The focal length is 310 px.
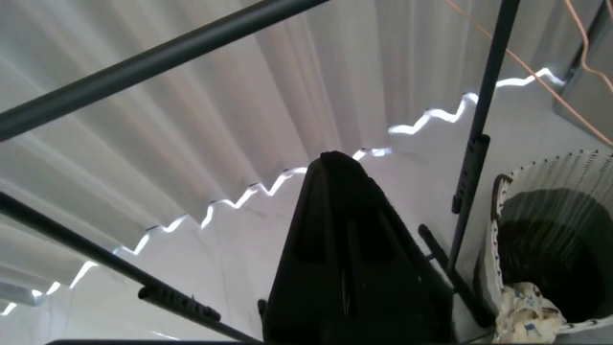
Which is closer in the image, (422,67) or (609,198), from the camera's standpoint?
(609,198)

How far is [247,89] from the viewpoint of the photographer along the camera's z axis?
1.096 meters

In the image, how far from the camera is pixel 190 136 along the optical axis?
46.87 inches

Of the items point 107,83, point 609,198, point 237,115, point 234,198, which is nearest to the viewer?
point 107,83

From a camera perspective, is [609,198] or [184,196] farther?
[184,196]

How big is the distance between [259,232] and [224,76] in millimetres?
750

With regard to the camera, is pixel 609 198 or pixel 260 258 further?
pixel 260 258

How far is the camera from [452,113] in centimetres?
156.6

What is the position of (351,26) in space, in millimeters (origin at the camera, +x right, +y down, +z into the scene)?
(154, -489, 1013)

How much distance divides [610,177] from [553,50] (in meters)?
0.807

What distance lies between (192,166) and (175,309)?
781mm

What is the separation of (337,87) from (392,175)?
52.3 centimetres

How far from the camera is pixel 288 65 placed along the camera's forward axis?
3.483 ft

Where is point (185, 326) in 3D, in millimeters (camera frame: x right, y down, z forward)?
(-497, 632, 1294)

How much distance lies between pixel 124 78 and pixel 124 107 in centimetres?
84.2

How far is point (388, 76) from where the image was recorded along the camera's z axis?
1.287m

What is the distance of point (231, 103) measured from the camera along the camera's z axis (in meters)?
1.117

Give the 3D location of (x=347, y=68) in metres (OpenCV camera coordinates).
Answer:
(0.161, -0.399, 1.156)

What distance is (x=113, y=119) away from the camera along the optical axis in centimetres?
100.5

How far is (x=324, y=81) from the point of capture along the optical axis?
1166 millimetres

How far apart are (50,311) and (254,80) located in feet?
4.953

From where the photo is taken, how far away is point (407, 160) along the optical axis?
59.46 inches

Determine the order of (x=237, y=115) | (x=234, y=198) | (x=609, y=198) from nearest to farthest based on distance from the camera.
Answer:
(x=609, y=198)
(x=237, y=115)
(x=234, y=198)
